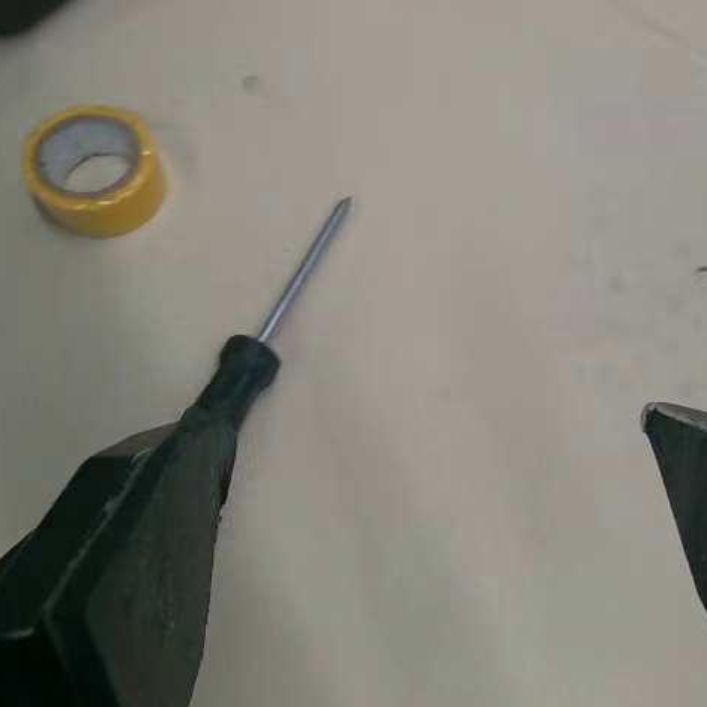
width across the yellow tape roll ... 4.4 cm
